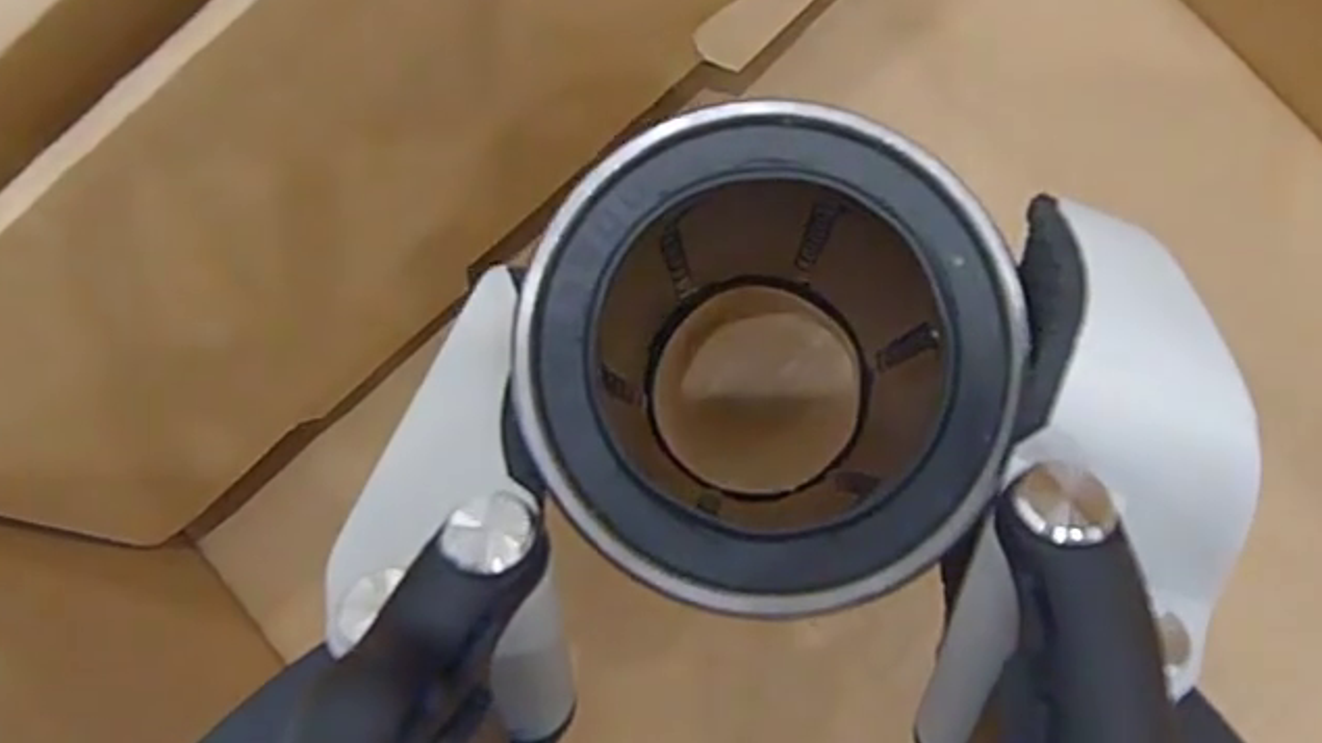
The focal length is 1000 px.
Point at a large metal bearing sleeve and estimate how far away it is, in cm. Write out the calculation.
Location: (833, 527)
Edges: (731, 610), (803, 107)
Size in pixels = √((803 - 731)² + (610 - 107)²) = 508 px
Real size ≈ 5.3 cm
Distance = focal length · real size / size in pixels = 1000 · 5.3 / 508 = 10.4 cm
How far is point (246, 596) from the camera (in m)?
0.18
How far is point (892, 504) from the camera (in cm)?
10.0
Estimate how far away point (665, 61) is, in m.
0.16
